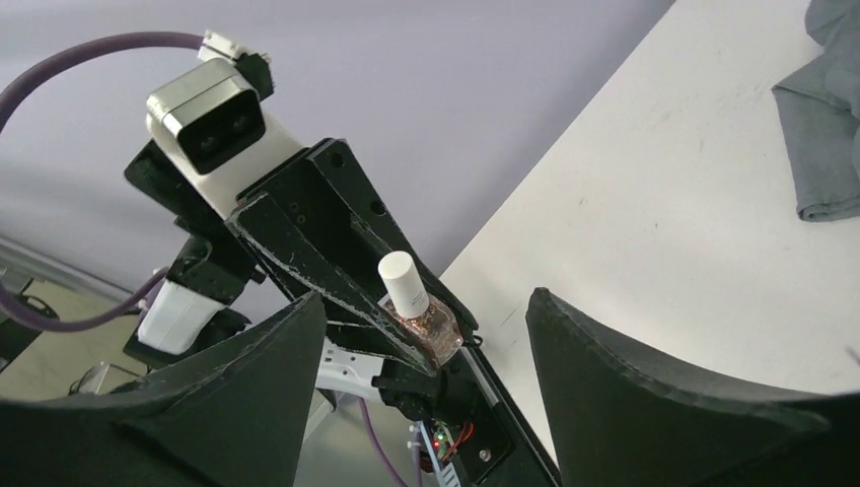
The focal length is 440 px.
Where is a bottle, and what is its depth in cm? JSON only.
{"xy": [422, 314], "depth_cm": 20.3}
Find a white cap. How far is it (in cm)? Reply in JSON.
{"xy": [399, 273], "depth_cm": 18.3}
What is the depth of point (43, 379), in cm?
234.2
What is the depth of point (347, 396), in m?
0.82
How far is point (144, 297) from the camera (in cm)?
42.4
